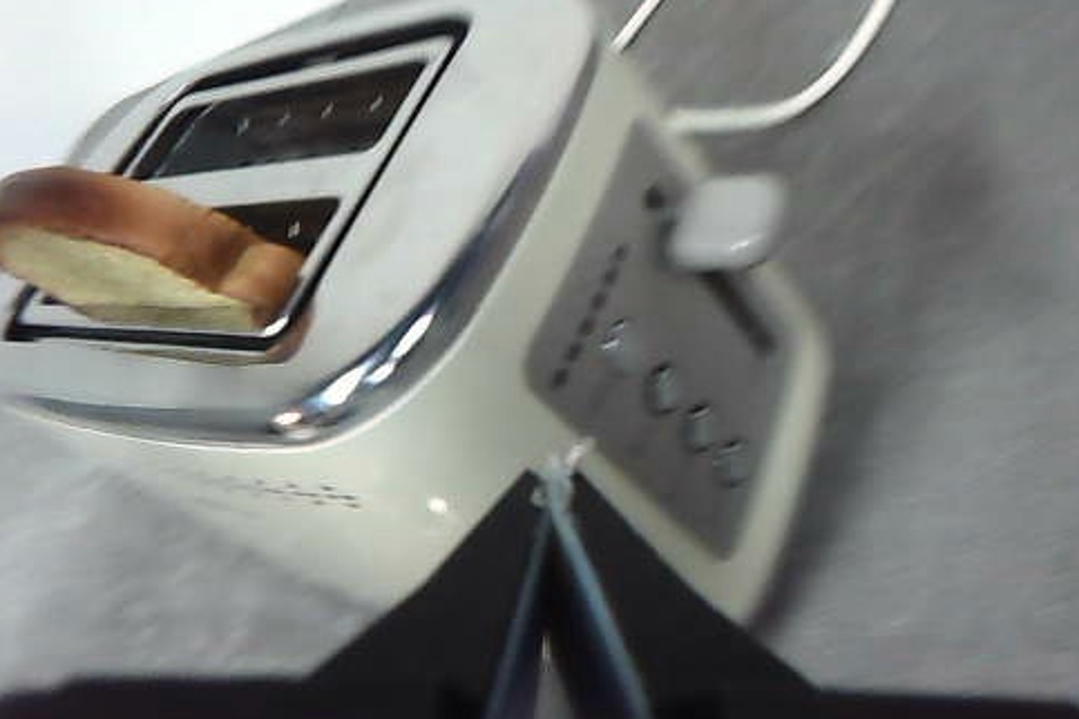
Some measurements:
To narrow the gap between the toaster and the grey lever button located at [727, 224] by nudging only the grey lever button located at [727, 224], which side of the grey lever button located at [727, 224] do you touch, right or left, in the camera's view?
right
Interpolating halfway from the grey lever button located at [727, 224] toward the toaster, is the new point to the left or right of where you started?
left
